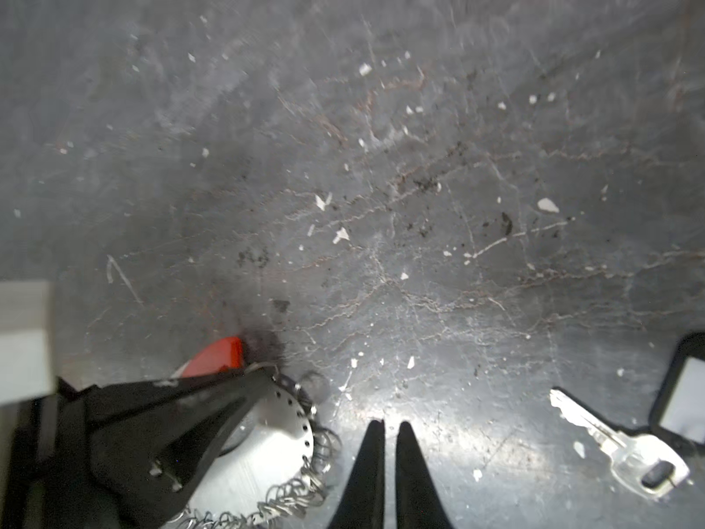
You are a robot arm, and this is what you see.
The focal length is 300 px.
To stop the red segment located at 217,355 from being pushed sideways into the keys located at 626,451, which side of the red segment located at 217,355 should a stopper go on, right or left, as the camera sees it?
right

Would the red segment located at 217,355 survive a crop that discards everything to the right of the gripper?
yes

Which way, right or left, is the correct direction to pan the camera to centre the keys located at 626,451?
right

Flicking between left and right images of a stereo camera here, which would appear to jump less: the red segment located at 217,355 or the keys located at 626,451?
the red segment

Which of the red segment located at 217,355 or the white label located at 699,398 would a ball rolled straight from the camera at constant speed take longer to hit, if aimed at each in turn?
the red segment

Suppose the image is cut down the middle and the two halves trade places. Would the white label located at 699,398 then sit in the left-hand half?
yes

